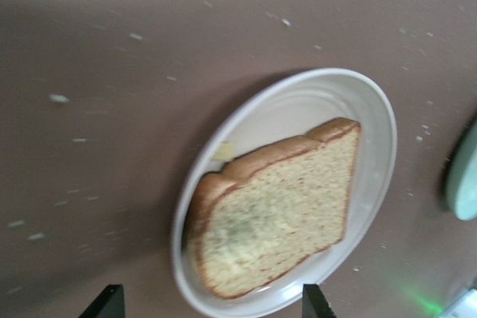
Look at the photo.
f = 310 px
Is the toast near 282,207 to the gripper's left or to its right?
right
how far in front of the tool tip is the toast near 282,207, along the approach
6.1 cm
